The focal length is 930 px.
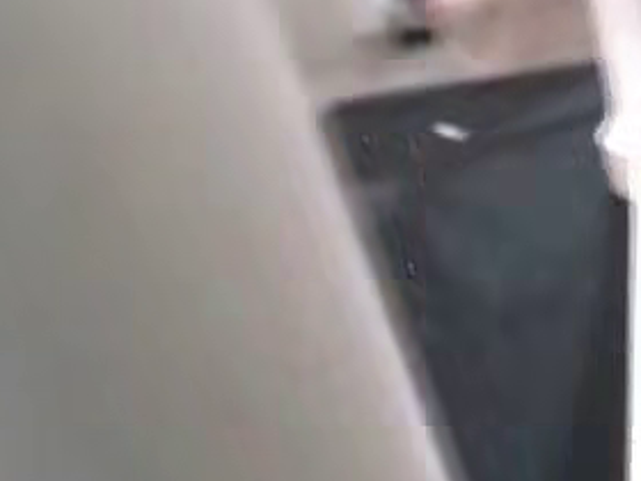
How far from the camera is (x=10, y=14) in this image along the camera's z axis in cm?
10.6

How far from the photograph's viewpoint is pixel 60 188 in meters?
0.111

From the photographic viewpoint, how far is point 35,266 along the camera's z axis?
0.361ft

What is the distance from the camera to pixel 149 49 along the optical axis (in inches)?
4.66

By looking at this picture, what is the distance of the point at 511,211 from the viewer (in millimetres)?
539

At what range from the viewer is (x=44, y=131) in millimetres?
110
